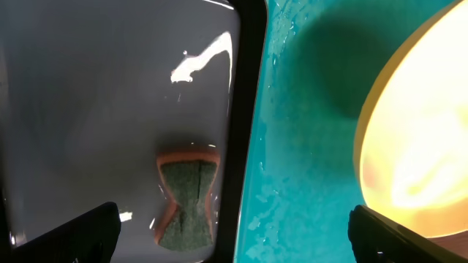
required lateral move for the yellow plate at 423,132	Right
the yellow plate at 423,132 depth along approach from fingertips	0.08 metres
